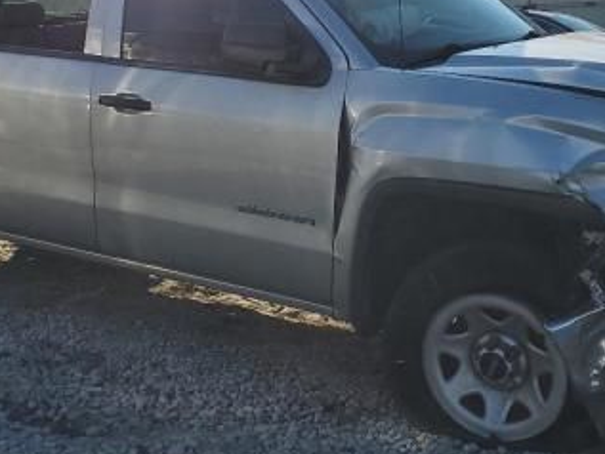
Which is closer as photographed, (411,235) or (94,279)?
(411,235)

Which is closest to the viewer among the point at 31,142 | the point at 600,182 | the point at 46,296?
the point at 600,182

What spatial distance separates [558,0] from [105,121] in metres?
35.4

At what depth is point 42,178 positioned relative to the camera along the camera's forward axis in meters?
5.06

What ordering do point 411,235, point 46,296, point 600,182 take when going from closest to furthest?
point 600,182
point 411,235
point 46,296

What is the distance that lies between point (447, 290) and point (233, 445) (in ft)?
3.31

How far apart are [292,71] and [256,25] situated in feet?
0.76

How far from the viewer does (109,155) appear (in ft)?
15.6

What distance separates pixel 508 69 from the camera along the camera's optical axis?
151 inches

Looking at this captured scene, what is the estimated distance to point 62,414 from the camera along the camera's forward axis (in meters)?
4.33

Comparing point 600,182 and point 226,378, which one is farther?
point 226,378

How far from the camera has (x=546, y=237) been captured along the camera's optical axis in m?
3.75

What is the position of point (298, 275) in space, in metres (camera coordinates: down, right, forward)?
(0.20, -0.02, 4.27)

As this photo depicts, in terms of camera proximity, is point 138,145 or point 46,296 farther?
point 46,296

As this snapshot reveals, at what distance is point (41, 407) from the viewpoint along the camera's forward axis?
440cm

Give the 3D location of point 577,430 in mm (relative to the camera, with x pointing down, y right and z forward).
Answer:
(718, 974, 3742)

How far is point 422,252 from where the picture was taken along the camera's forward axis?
13.4 ft

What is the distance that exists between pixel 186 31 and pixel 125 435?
5.72 ft

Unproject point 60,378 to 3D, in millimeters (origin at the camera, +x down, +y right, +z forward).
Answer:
(670, -1075, 4701)

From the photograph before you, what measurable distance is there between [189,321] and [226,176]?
4.53ft

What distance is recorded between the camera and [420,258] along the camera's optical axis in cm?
411

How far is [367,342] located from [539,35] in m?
1.70

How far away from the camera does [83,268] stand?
21.7 ft
